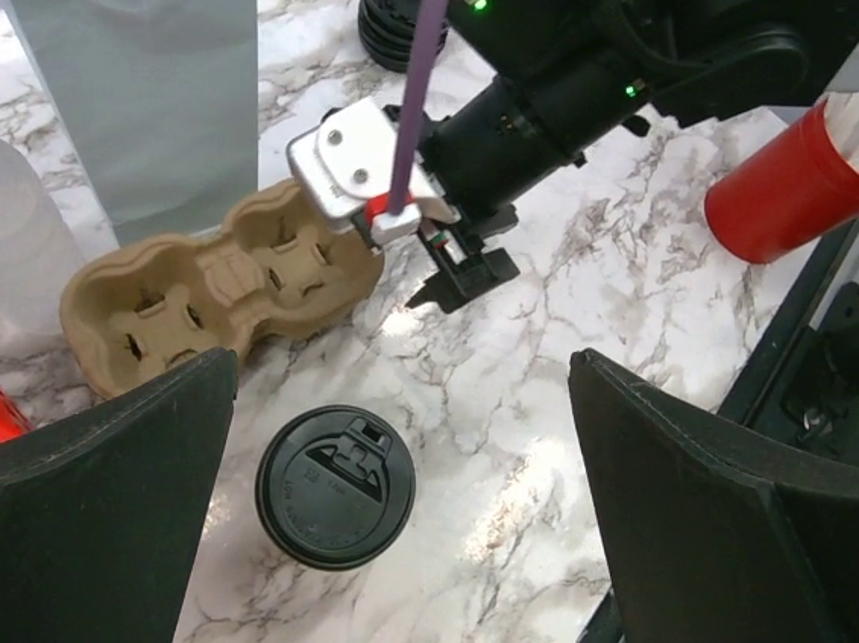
The black lid at <334, 486> has a width of 0.088 m.
